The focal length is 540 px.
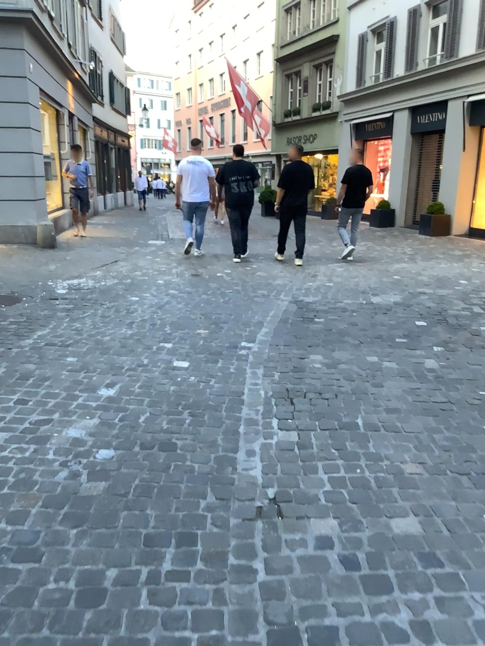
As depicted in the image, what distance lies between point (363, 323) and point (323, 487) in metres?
2.70

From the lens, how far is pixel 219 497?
219 cm

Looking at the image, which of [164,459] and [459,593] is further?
[164,459]

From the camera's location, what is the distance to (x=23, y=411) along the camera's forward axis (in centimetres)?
286

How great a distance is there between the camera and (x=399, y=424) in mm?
2850

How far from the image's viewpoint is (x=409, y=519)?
202cm

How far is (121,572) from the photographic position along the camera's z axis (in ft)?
5.71

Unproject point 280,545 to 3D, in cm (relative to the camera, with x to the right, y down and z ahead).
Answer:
(14, 81, 190)

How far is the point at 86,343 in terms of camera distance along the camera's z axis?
407 cm

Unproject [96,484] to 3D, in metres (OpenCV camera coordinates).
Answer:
(-0.60, 0.69, 2.22)

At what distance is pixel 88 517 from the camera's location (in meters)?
2.01

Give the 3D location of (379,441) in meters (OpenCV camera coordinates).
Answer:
(0.67, 0.62, 2.65)

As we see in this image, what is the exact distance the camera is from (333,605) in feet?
5.31

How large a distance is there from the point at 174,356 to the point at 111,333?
0.74 metres

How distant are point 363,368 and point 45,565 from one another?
248 cm

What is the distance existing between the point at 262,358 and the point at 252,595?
232cm

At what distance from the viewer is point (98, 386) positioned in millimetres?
3252

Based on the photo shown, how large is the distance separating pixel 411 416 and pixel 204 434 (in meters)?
1.13

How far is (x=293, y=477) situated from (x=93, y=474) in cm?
85
